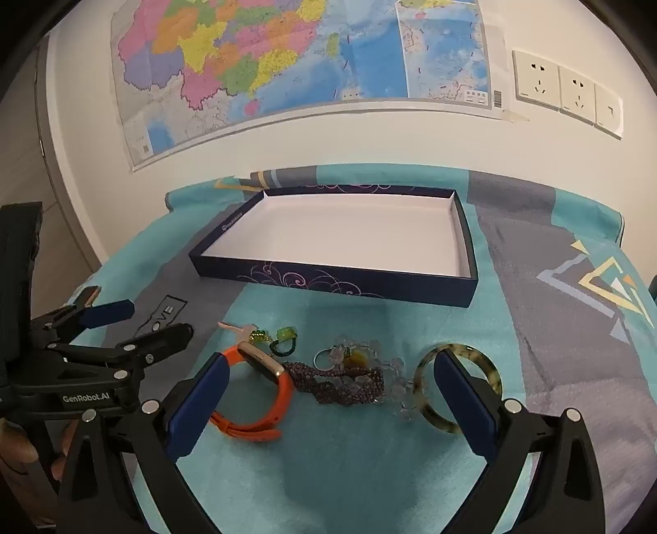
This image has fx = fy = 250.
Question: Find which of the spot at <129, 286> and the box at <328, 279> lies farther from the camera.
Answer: Between the spot at <129, 286> and the box at <328, 279>, the greater distance from the camera belongs to the spot at <129, 286>.

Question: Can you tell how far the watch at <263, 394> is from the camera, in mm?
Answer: The distance from the camera to the watch at <263, 394> is 158 millimetres.

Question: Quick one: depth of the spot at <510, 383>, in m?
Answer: The spot at <510, 383> lies at roughly 0.130 metres from the camera.

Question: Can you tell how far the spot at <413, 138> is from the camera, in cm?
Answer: Looking through the camera, the spot at <413, 138> is about 33.5 centimetres away.

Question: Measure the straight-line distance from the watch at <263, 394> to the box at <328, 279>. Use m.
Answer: The real-world distance between the watch at <263, 394> and the box at <328, 279> is approximately 0.107 metres.

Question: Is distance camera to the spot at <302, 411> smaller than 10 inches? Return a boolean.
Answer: True

